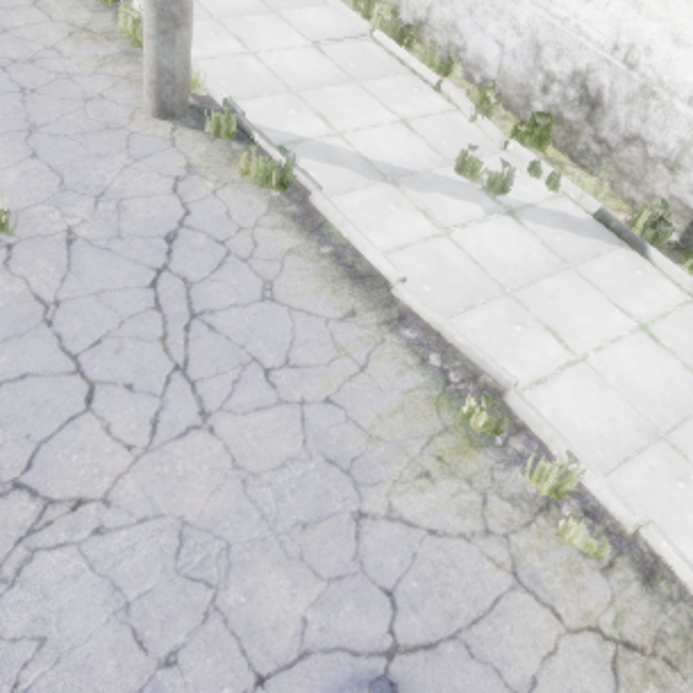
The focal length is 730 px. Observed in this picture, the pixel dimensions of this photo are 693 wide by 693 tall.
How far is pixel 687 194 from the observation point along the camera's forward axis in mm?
8266

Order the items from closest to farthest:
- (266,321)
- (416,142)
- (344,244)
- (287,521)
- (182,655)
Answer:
(182,655), (287,521), (266,321), (344,244), (416,142)

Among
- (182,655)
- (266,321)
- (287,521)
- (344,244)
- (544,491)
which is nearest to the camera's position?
(182,655)

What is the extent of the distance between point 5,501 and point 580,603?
396cm

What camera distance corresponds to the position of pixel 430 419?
596 cm

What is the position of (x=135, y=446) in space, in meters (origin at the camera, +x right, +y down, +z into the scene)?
(-1.51, 0.72, 5.26)

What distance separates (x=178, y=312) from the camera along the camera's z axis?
624 cm

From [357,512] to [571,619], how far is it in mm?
1648

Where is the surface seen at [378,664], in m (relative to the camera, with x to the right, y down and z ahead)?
(0.20, 1.98, 4.52)

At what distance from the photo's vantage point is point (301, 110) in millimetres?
8916

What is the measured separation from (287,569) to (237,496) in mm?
641

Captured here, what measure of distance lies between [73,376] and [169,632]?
7.05ft

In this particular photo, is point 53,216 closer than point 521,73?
Yes

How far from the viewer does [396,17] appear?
412 inches

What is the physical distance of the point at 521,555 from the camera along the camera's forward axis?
5.25 m

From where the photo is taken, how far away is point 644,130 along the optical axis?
27.7 feet

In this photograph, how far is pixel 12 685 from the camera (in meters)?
4.07

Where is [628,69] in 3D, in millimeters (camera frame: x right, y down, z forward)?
(3278, -3216, 8366)

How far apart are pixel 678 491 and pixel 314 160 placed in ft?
16.7

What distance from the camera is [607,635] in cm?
494

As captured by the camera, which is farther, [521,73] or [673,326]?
[521,73]

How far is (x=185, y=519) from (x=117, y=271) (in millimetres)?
2520
